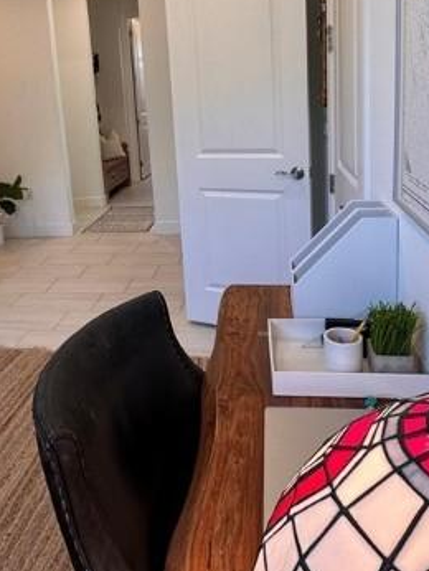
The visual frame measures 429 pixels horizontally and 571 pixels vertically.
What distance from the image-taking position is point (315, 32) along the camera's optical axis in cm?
251

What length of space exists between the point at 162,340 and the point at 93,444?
0.32 m

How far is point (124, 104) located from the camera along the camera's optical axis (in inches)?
266

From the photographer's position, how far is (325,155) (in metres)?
2.66

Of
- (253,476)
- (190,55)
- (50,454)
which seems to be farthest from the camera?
(190,55)

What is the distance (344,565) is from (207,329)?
2678mm

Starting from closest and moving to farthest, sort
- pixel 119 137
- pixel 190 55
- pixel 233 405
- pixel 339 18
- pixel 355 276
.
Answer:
pixel 233 405, pixel 355 276, pixel 339 18, pixel 190 55, pixel 119 137

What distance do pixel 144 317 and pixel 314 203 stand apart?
5.88 ft

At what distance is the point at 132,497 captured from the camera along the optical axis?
914 mm

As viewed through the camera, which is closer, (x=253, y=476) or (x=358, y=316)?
(x=253, y=476)

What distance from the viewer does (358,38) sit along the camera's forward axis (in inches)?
59.8

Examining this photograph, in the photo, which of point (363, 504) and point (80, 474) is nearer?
point (363, 504)

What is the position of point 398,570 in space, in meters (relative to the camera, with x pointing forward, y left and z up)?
(0.36, -0.10, -0.16)

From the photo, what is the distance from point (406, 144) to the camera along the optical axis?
108 cm

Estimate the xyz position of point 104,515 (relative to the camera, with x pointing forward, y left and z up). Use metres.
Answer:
(0.81, 0.16, -0.31)

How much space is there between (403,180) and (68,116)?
16.1ft

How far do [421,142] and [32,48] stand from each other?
14.8 feet

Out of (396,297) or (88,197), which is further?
(88,197)

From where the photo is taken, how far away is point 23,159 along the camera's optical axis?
16.1ft

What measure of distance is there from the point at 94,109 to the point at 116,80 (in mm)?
1430

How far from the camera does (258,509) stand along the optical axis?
2.74 ft

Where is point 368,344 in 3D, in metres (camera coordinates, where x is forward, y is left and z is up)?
(1.14, -0.30, -0.10)

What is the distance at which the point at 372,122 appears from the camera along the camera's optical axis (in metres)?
1.44
